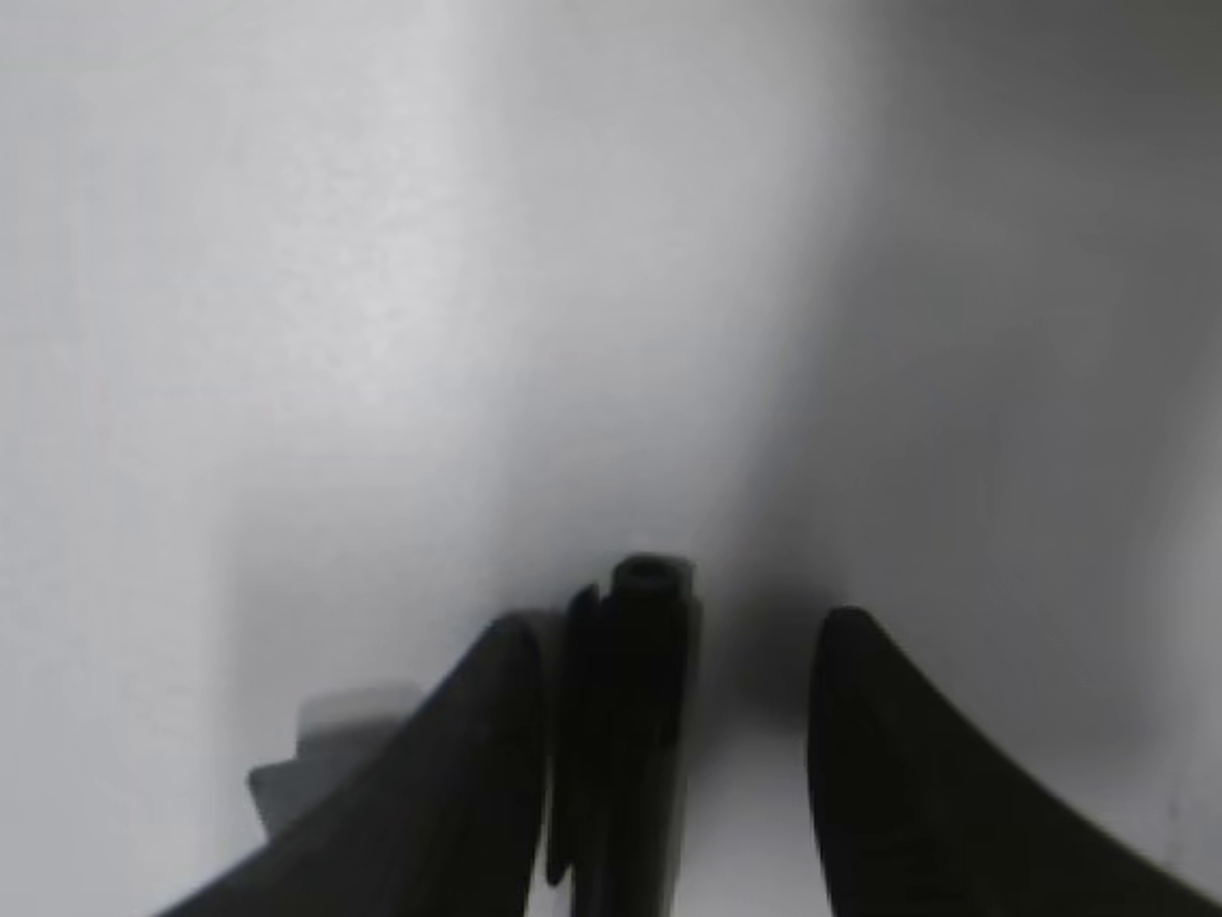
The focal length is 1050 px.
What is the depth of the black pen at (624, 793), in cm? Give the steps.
Physical span ≈ 1.3 cm
Endpoints: (555, 788), (673, 798)
Span in the image = √((673 - 555)² + (798 - 788)²) = 118 px
Depth = focal length × physical span / span in the image = 1050 × 1.3 / 118 = 11.6 cm
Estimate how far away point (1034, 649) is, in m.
0.121
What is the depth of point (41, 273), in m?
0.105
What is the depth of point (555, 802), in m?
0.122
